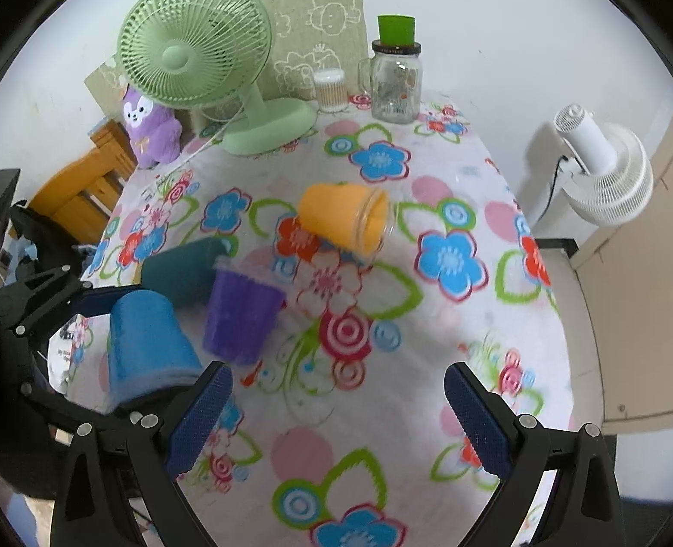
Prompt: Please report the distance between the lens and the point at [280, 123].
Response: Roughly 38.7 cm.

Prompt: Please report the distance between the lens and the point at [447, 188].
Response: Roughly 30.6 cm.

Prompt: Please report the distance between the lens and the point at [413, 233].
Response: Roughly 28.0 cm.

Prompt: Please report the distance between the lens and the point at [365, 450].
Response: Roughly 18.9 cm.

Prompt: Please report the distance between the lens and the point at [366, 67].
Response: Roughly 39.9 cm.

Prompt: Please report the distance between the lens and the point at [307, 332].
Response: Roughly 24.5 cm.

